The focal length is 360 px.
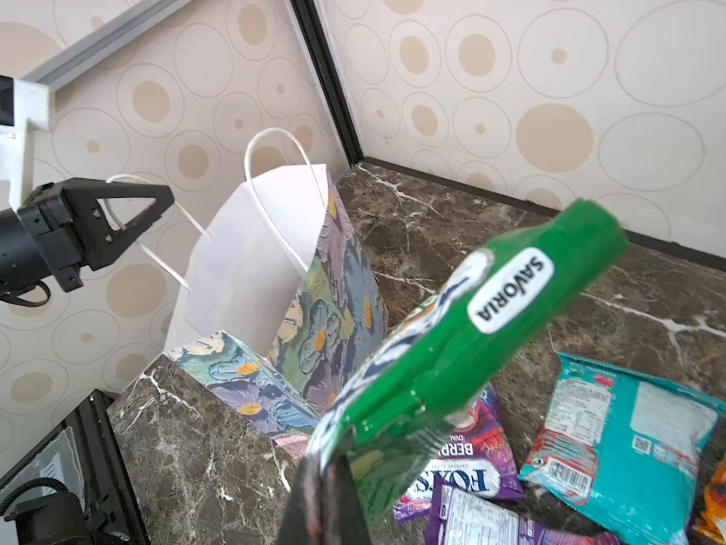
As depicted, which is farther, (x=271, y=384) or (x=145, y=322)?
(x=145, y=322)

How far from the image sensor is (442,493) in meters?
0.389

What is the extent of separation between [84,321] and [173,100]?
0.395 metres

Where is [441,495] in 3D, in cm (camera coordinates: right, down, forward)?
(7.8, 21.4, 38.8)

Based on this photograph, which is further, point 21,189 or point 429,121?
point 429,121

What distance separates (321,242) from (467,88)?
422 millimetres

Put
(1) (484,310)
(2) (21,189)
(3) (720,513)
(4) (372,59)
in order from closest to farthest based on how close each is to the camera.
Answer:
(1) (484,310) < (2) (21,189) < (3) (720,513) < (4) (372,59)

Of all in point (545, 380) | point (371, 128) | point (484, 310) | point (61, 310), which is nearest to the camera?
point (484, 310)

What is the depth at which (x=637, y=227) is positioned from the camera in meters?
0.558

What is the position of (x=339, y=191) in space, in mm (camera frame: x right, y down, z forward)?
(-56, -168, 800)

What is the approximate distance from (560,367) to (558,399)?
56 mm

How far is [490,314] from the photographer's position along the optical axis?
0.086m

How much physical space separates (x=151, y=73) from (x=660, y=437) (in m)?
0.765

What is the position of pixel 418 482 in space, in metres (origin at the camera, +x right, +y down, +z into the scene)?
(0.057, 0.211, 0.401)

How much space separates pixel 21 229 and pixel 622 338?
1.980 feet

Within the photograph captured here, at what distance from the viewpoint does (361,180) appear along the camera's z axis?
798 mm

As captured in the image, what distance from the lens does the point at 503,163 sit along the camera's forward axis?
0.639 metres

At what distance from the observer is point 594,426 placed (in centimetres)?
38.2

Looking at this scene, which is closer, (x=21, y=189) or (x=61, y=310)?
(x=21, y=189)

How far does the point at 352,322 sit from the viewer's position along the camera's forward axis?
38.4cm

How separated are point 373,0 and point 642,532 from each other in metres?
0.697

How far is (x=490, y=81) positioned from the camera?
55.4 centimetres

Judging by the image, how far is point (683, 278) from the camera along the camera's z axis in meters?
0.485
